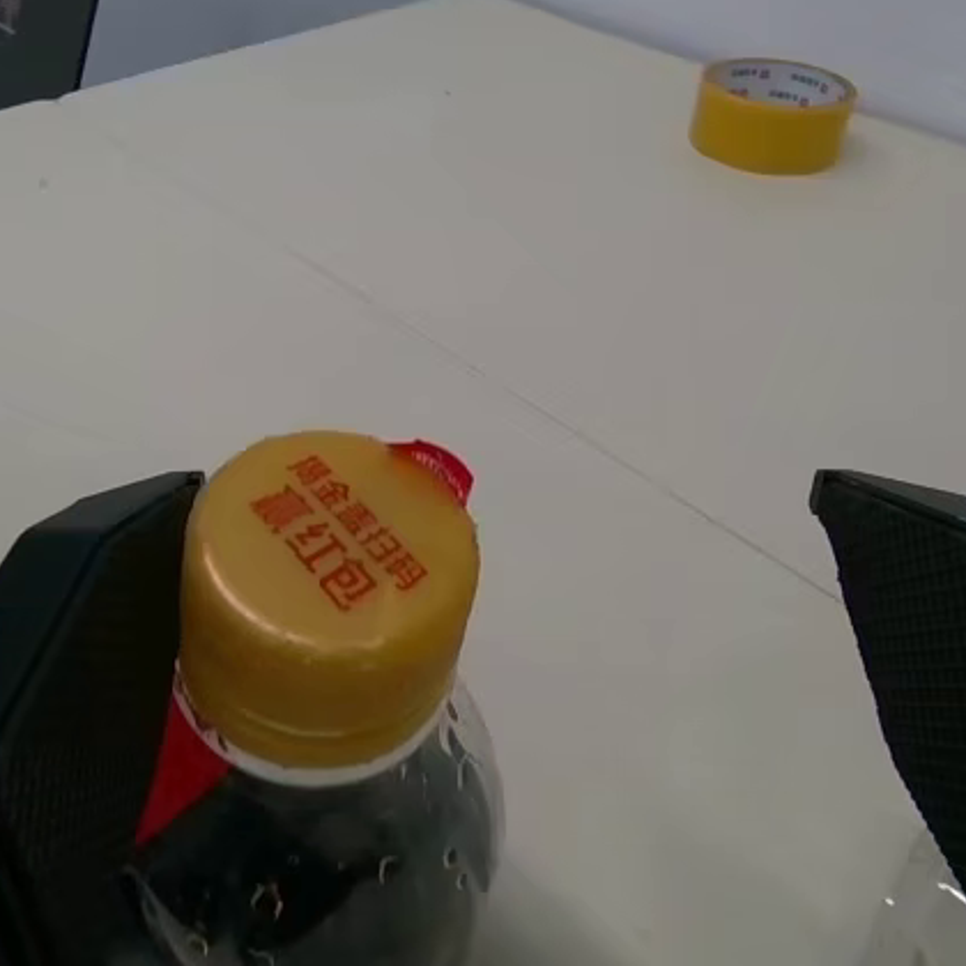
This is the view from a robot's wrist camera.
With the yellow cap seen at (x=330, y=553) as the reference, is the bottle down or up on screen?
Down.
Compared with 1 cm, is the yellow cap seen at (x=330, y=553) wider? (yes/no)
Yes.
Horizontally speaking, does the yellow cap seen at (x=330, y=553) need to move left or right to be in the middle of the image?
Right.
Is it left or right that the bottle needs to move in order to be horizontally centred in the image?
Right.
